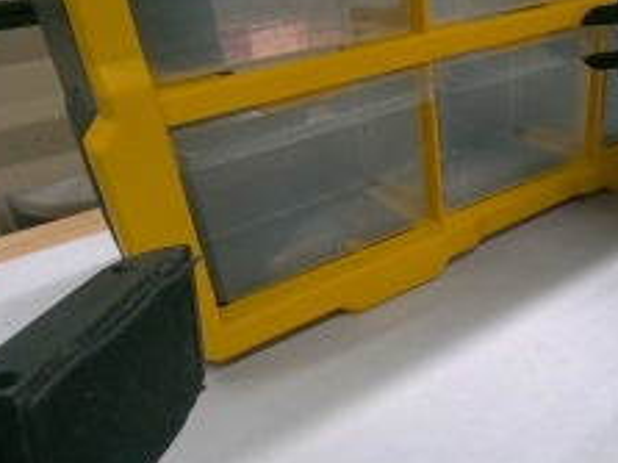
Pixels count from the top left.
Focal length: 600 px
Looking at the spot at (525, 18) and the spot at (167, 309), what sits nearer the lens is the spot at (167, 309).
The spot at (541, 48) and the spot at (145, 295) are 10.6 inches apart.
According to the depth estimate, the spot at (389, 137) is 10.9 inches from the camera.
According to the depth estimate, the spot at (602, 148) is 13.7 inches from the camera.
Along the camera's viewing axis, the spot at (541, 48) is 11.5 inches out.
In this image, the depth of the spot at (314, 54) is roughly 9.8 inches.
